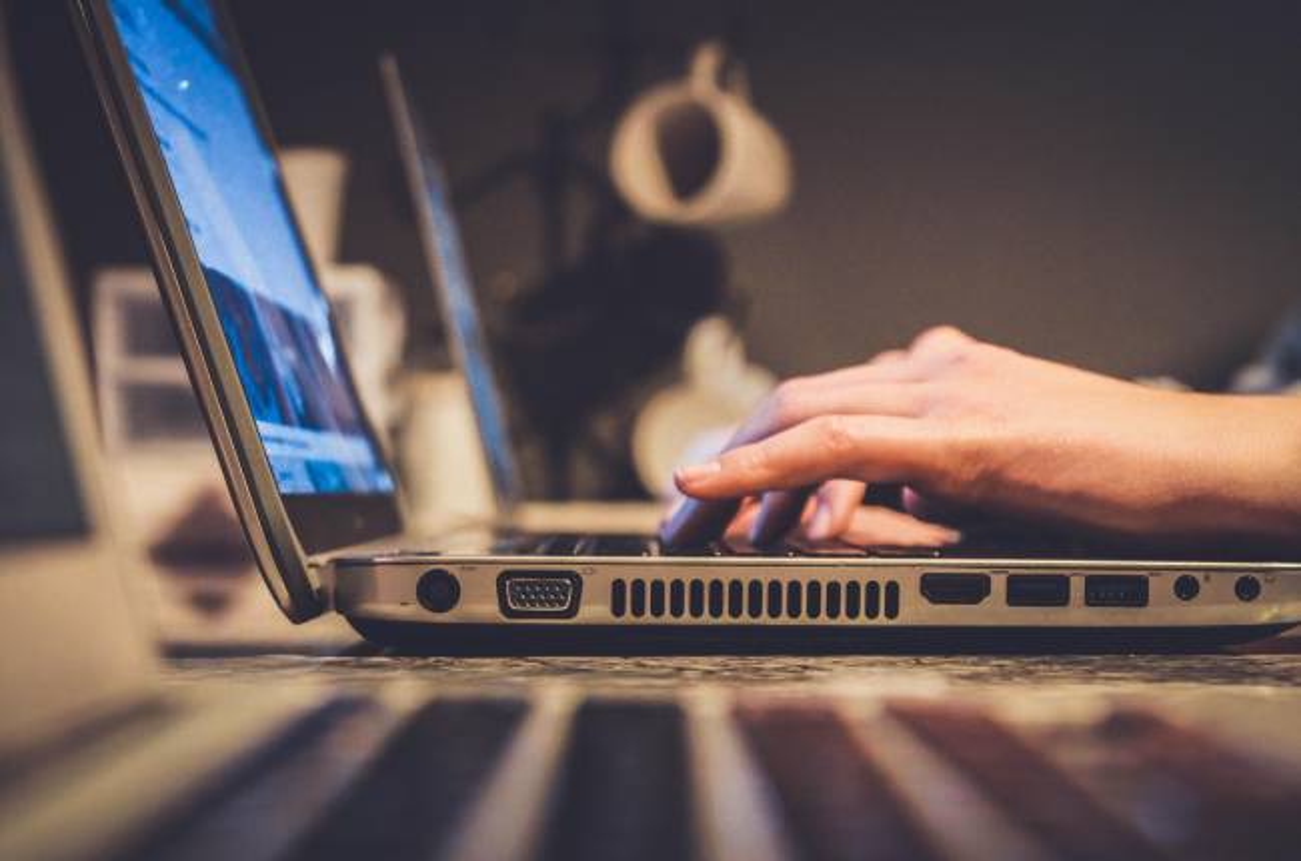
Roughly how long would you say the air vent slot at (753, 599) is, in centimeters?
5.8
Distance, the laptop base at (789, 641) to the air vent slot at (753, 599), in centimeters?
1.4
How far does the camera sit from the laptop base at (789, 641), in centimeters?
33.6
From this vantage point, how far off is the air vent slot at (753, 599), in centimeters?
32.9
